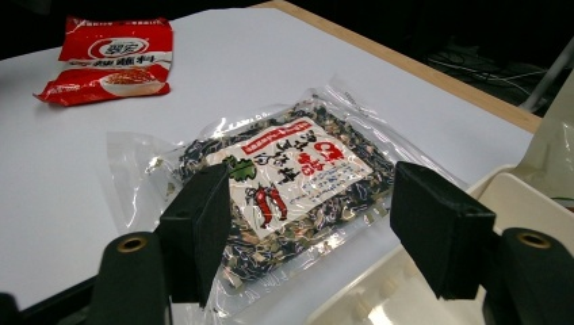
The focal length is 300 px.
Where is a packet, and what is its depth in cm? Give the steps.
Location: (117, 52)
Endpoints: (59, 60), (171, 62)
Span in the image = √((171 - 59)² + (62 - 60)²) = 112 px
Real span ≈ 16.3 cm
Distance from the camera = focal length · real span / span in the image = 300 · 16.3 / 112 = 43.7 cm
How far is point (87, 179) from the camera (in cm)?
27.7
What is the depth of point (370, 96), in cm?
37.0
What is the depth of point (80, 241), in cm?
23.3
